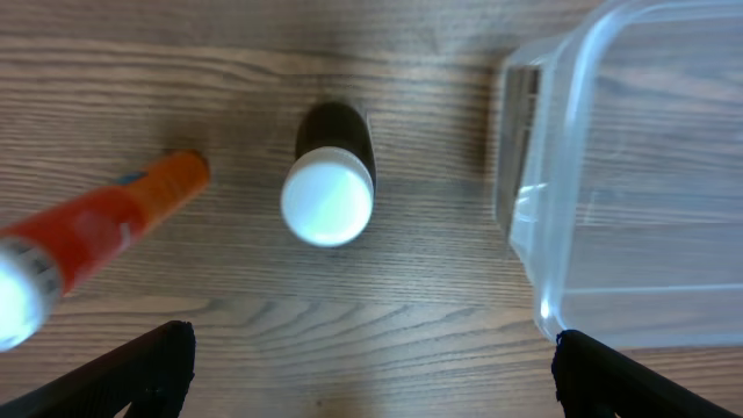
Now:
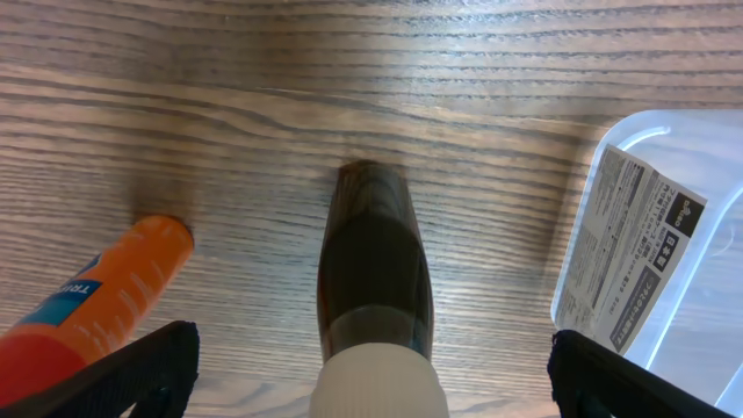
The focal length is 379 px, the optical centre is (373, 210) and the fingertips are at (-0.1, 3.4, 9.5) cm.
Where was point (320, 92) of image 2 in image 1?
[298, 46]
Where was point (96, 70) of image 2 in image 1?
[140, 39]
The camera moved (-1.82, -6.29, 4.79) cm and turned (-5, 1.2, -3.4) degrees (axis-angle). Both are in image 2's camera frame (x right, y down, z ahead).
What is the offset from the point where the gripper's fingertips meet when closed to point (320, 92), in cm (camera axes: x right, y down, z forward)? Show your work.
Match in image 1: (298, 46)
Lens distortion: small
Corrected for the turn = (298, 46) rotated by (5, -1.2, 3.4) degrees = (298, 0)
Shift in y = 0 - 92 = -92 px
Pixels from centre = 0 - 210 = -210 px
Depth = (focal length * move down - pixels from centre * move ahead) / shift = (379 * (-6.29) - (-210) * 4.79) / (-92) = (-2383.91 - (-1005.9)) / (-92) = -1378.01 / (-92) = 15.0 cm
Right of the camera = (x - centre x) * depth / focal length = (320 - 373) * 15.0 / 379 = -2.1 cm
Down from the camera = (y - centre y) * depth / focal length = (92 - 210) * 15.0 / 379 = -4.7 cm
From the fingertips = (right, down, depth) - fingertips = (-2.1, -4.7, 15.0) - (-0.1, 3.4, 9.5) = (-2.0, -8.1, 5.5) cm
Would closing now pinch that exact spot? no
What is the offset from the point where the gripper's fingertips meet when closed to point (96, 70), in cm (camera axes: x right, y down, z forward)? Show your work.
Match in image 1: (140, 39)
Lens distortion: small
Corrected for the turn = (140, 39) rotated by (5, -1.2, 3.4) degrees = (130, -20)
Shift in y = -20 - 70 = -90 px
Pixels from centre = -20 - 210 = -230 px
Depth = (focal length * move down - pixels from centre * move ahead) / shift = (379 * (-6.29) - (-230) * 4.79) / (-90) = (-2383.91 - (-1101.7)) / (-90) = -1282.21 / (-90) = 14.2 cm
Right of the camera = (x - centre x) * depth / focal length = (96 - 373) * 14.2 / 379 = -10.4 cm
Down from the camera = (y - centre y) * depth / focal length = (70 - 210) * 14.2 / 379 = -5.2 cm
From the fingertips = (right, down, depth) - fingertips = (-10.4, -5.2, 14.2) - (-0.1, 3.4, 9.5) = (-10.3, -8.6, 4.7) cm
Would closing now pinch that exact spot? no
